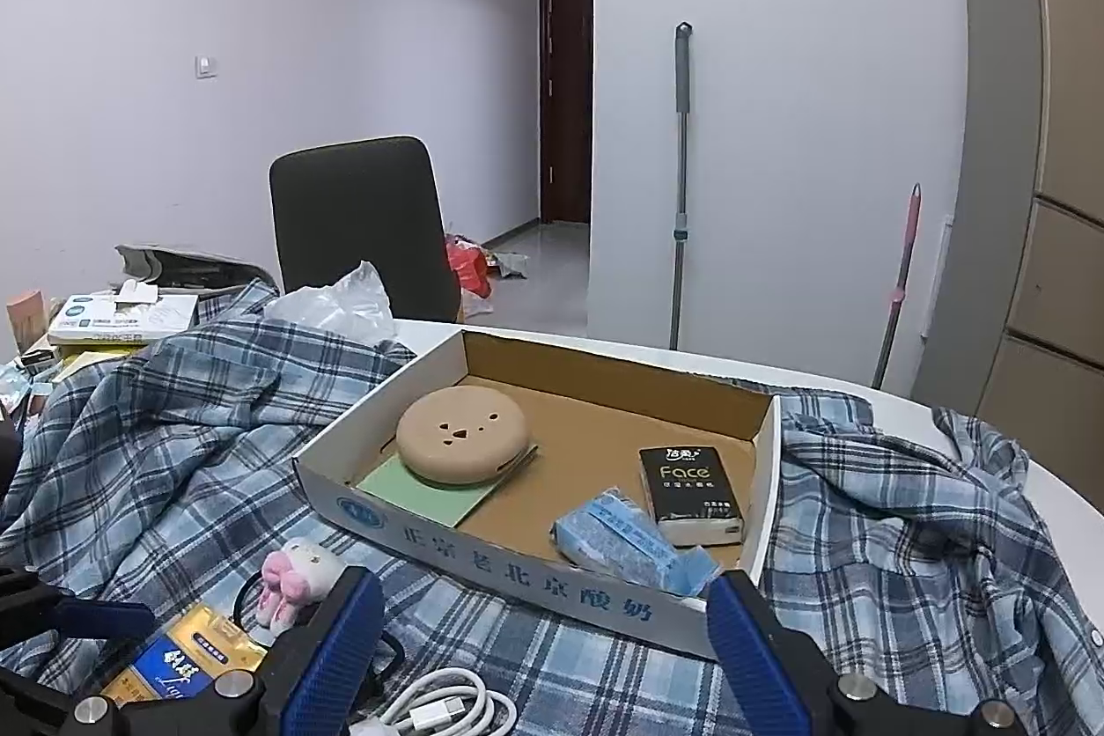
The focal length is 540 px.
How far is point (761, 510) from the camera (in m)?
0.26
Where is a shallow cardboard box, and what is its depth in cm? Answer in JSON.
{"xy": [593, 411], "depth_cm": 38.9}
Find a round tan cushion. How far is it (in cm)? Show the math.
Position in the image: (461, 435)
Edge pixels: (396, 435), (527, 435)
Size in pixels = 527 - 396 = 131 px
True size ≈ 8.0 cm
Distance = focal length * true size / size in pixels = 540 * 8.0 / 131 = 33.0 cm
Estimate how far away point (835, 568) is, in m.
0.26
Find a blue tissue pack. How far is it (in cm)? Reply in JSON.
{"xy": [613, 538], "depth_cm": 25.2}
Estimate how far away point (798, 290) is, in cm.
124.9
